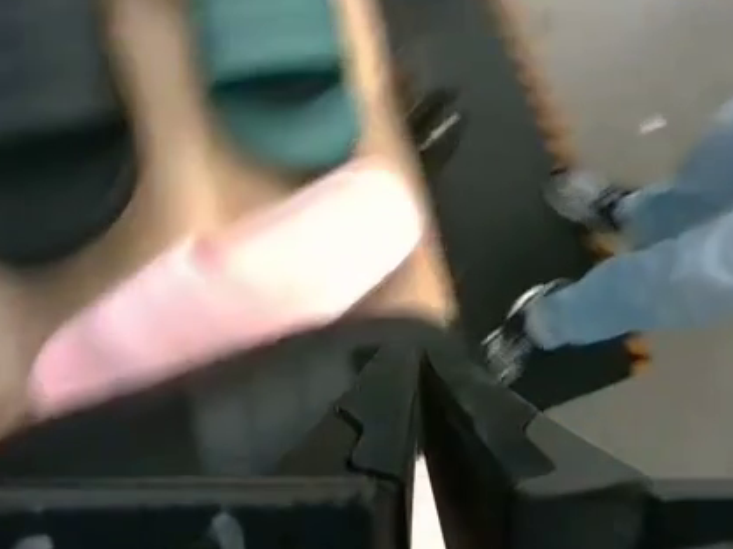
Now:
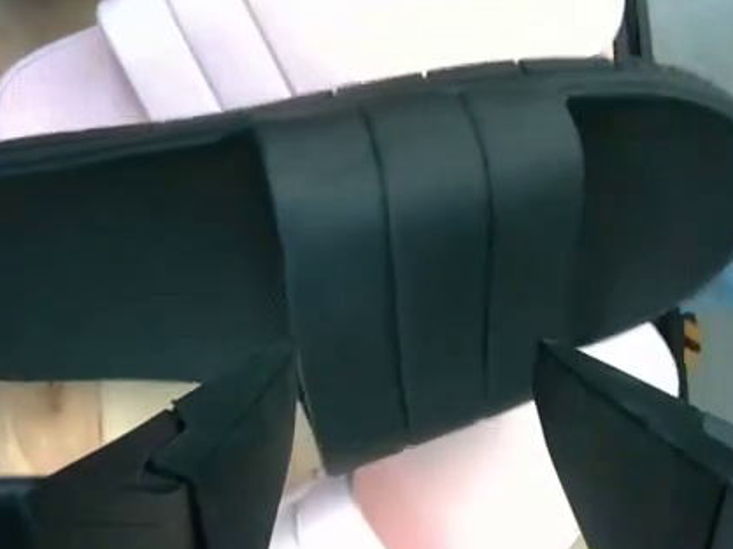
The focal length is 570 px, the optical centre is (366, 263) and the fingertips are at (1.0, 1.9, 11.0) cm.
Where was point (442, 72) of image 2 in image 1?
[287, 341]
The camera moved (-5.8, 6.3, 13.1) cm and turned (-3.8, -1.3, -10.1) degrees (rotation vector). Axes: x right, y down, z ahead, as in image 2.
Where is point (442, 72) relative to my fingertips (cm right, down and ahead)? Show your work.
Match in image 1: (287, 341)
Lens distortion: small
With the camera's turn undone = (287, 341) rotated by (3.8, 1.3, 10.1) degrees = (291, 289)
Parallax in y = 289 - 72 = 217 px
Pixels from centre = 289 - 263 = 26 px
Depth = (focal length * move down - pixels from centre * move ahead) / parallax = (570 * 6.3 - 26 * 13.1) / 217 = (3591 - 340.6) / 217 = 3250.4 / 217 = 15.0 cm
Right of the camera = (x - centre x) * depth / focal length = (442 - 366) * 15.0 / 570 = 2.0 cm
Down from the camera = (y - centre y) * depth / focal length = (72 - 263) * 15.0 / 570 = -5.0 cm
From the fingertips = (right, down, depth) - fingertips = (2.0, -5.0, 15.0) - (1.0, 1.9, 11.0) = (1.0, -6.9, 4.0) cm
Between the fingers? no
